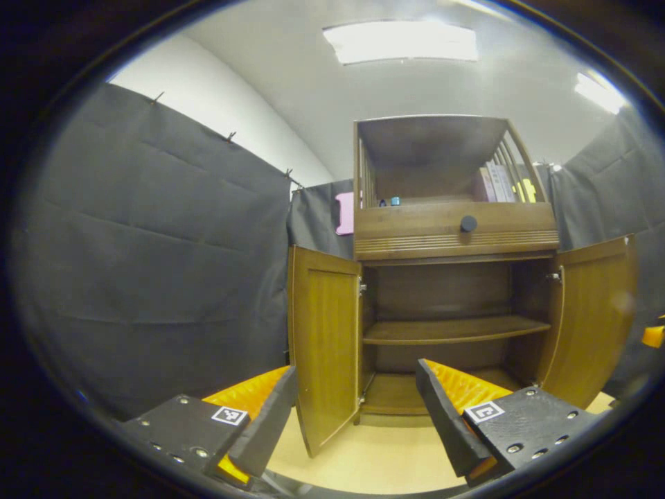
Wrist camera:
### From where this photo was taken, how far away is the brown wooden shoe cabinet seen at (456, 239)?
44.9 cm, roughly.

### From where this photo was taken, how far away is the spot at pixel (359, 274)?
52.3 cm, roughly.

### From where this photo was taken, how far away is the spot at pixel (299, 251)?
33.3 cm, roughly.

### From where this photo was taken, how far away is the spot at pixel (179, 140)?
84.2 cm, roughly.

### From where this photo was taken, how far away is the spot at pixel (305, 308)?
33.1 cm, roughly.

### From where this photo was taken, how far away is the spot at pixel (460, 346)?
68.2 cm, roughly.

